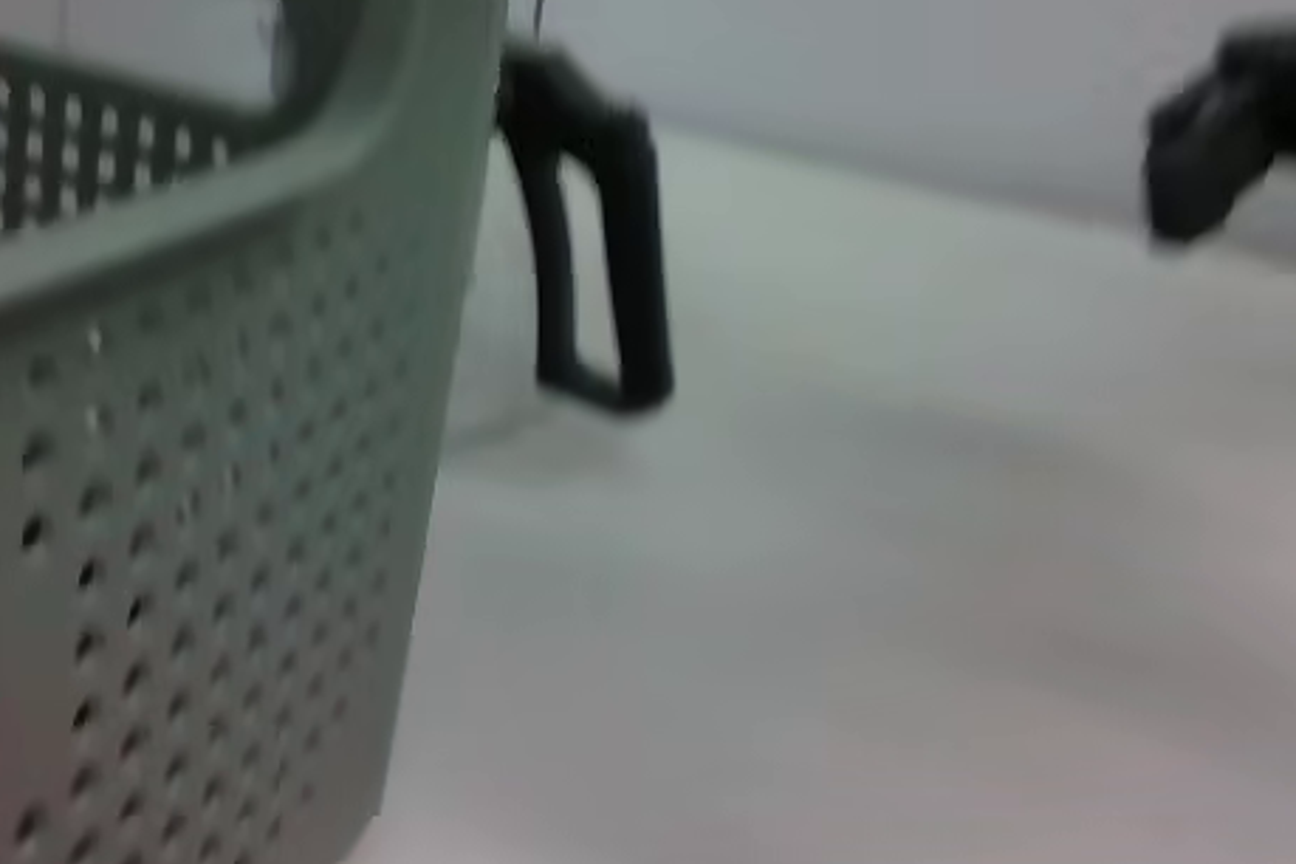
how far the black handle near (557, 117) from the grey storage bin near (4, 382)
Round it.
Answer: 30 centimeters
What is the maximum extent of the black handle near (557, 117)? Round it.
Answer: 10 centimeters
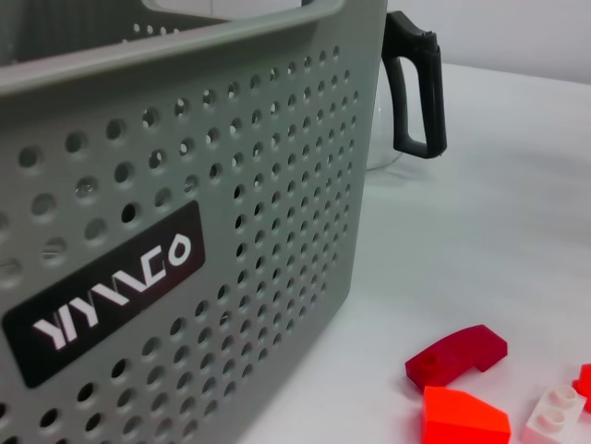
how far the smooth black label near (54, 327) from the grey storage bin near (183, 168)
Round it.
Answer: 5 centimeters
